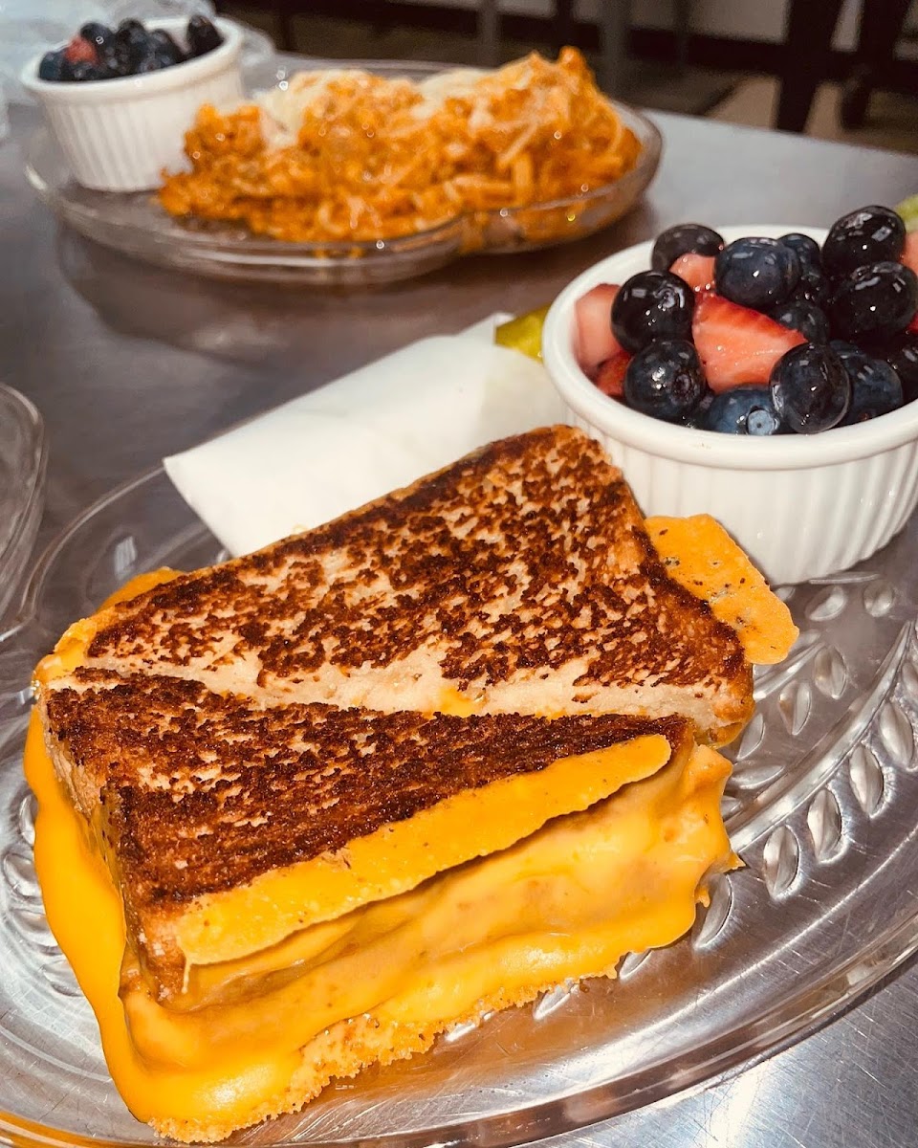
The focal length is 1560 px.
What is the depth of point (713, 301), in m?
0.37
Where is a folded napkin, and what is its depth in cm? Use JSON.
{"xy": [363, 436], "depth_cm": 40.4}
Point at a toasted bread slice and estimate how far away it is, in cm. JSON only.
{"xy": [449, 604], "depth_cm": 34.6}
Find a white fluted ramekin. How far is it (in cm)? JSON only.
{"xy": [138, 111], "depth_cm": 55.7}
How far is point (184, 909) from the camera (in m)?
0.29
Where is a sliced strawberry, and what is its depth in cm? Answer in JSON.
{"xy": [736, 342], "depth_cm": 36.2}
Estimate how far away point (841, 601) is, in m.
0.38
